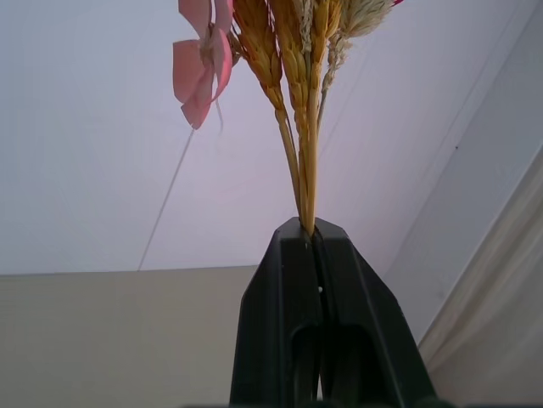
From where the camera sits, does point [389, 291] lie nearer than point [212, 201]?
yes
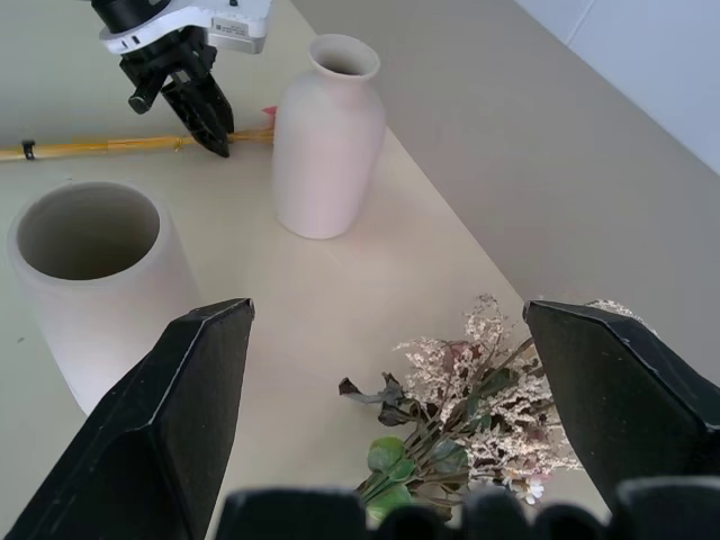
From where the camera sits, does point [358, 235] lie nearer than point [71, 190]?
no
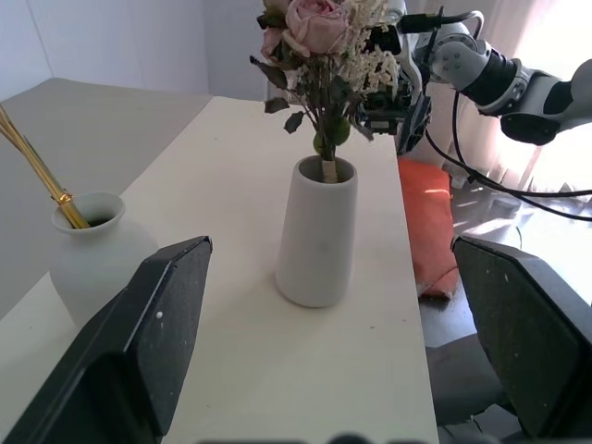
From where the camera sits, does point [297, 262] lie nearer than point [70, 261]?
no
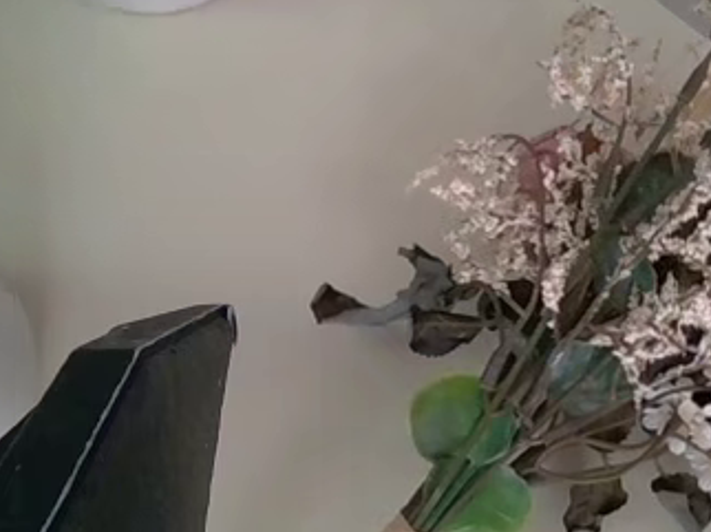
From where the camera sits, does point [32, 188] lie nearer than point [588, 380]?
no
